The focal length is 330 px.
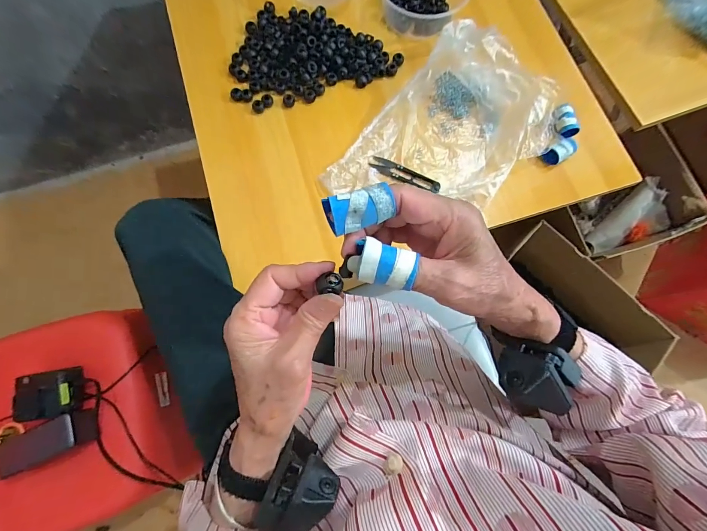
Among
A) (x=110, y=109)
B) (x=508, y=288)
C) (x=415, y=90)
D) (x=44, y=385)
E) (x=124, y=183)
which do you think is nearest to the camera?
(x=508, y=288)

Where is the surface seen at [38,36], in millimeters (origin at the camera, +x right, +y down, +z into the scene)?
(-633, -459, 657)

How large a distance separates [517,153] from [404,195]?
1.107 ft

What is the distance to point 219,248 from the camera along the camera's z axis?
430 mm

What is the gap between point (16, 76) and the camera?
722 millimetres

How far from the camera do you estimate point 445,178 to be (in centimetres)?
46.5

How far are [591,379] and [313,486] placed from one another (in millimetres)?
215

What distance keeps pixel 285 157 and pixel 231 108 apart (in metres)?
0.12

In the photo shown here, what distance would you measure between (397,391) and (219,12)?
621mm

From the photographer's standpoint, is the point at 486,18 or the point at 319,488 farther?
the point at 486,18

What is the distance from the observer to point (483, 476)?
0.22 m

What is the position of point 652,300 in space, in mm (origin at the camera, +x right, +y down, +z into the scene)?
(915, 107, 1000)

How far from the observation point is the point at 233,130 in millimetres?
474

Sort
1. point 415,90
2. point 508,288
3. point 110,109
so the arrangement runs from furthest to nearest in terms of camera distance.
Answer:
point 110,109 → point 415,90 → point 508,288

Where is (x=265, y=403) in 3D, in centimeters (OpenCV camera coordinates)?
(-5.5, 8.6, 20.5)

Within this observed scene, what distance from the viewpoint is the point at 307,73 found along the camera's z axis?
482 millimetres

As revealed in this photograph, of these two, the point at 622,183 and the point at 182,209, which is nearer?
the point at 182,209

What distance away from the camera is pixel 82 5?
0.62 meters

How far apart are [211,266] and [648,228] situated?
3.222 feet

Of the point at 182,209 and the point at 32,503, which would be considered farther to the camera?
the point at 32,503

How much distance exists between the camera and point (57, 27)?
648 millimetres

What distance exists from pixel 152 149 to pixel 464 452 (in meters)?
1.18

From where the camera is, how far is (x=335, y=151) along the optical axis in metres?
0.47
